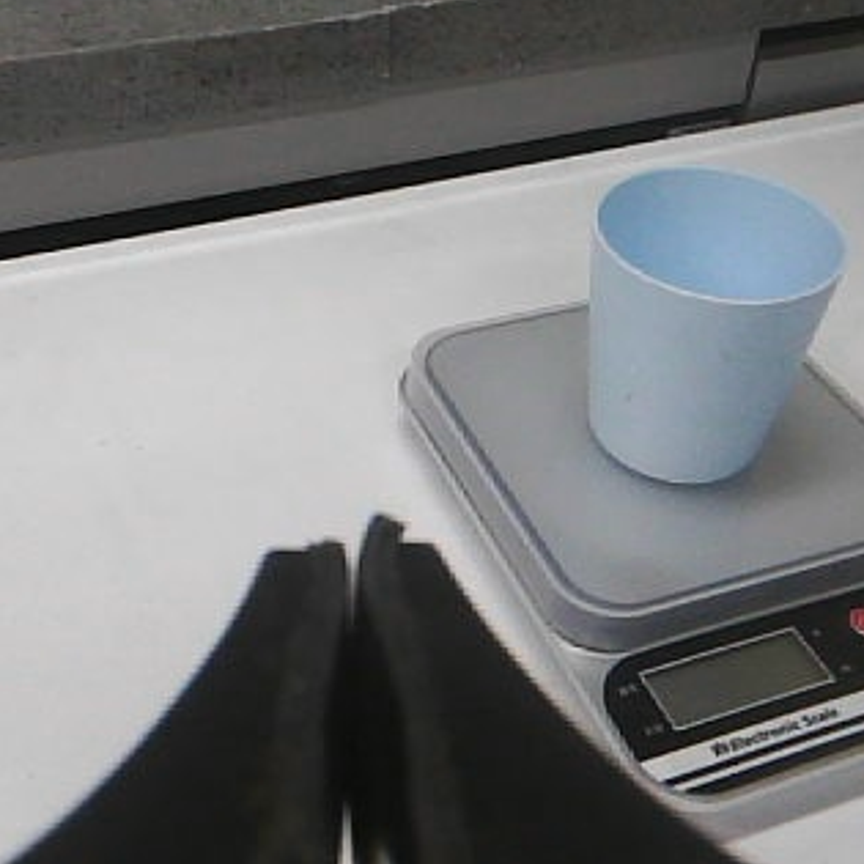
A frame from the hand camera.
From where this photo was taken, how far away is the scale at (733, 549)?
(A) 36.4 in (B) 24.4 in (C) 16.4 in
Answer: (C) 16.4 in
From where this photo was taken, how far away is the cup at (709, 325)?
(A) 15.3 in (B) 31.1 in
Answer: (A) 15.3 in
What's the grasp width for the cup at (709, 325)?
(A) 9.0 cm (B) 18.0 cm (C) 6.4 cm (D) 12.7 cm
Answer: (C) 6.4 cm
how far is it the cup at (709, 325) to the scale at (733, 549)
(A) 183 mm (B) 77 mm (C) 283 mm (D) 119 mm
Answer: (B) 77 mm
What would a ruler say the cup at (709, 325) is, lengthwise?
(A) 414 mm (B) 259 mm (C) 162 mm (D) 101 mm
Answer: (D) 101 mm
